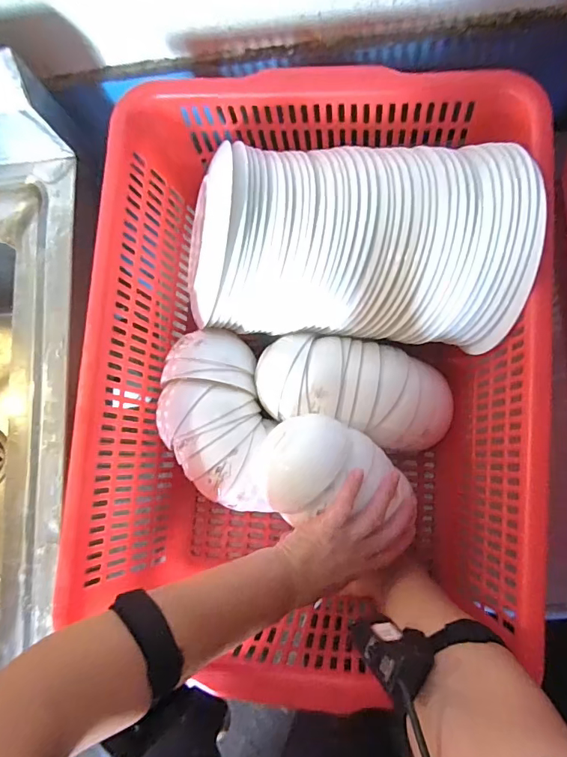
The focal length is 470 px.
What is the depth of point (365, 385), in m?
0.498
